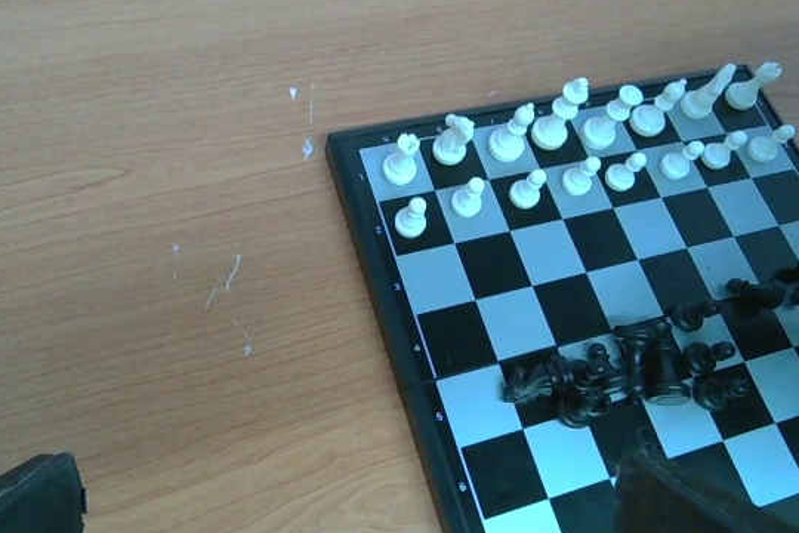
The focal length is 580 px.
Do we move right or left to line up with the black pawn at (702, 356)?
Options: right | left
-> right
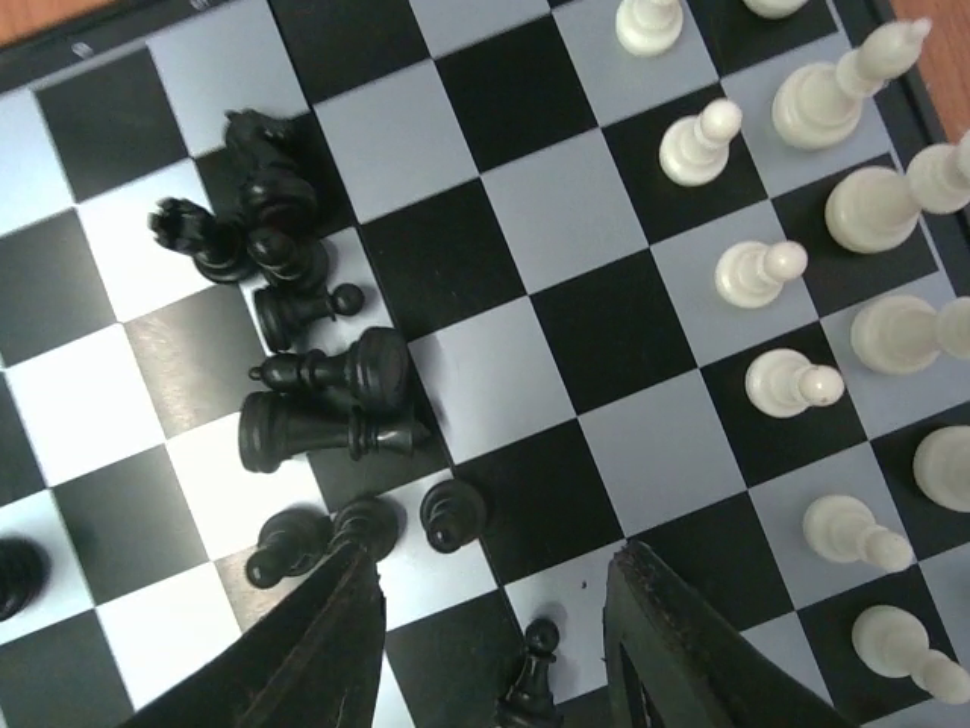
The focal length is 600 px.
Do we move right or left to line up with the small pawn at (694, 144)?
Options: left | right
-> right
